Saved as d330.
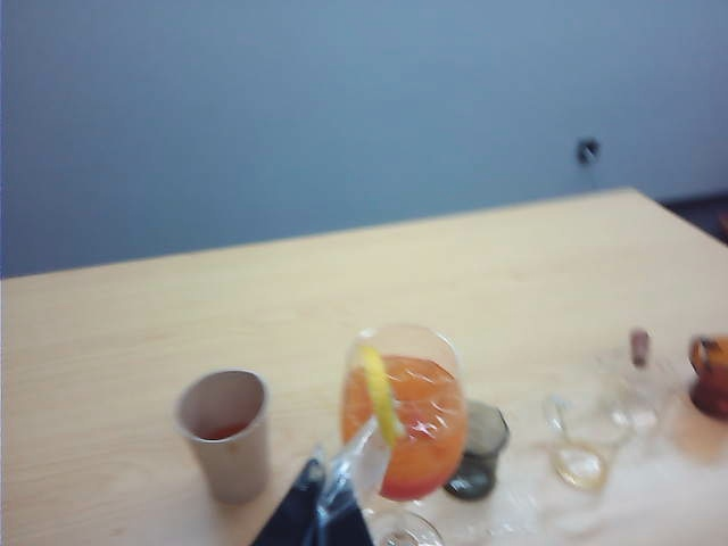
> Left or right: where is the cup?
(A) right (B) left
B
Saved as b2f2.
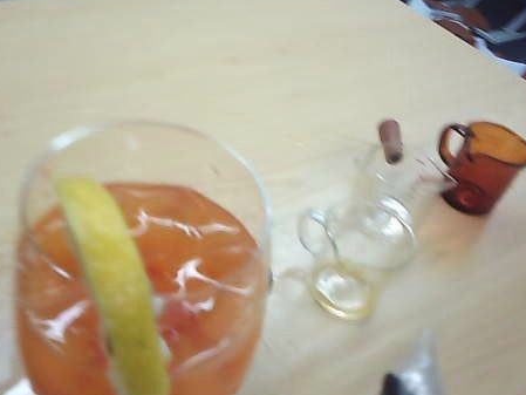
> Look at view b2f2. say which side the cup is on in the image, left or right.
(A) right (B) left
A
